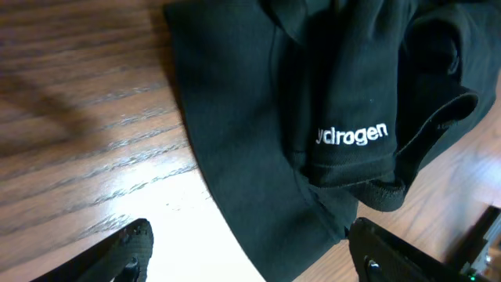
Along the tool axis, the black garment at (296, 67) sits beyond the tool tip by 0.087 meters.
For a straight-on approach to the black garment at (296, 67), shift the end effector 0.027 meters to the right and 0.045 meters up.
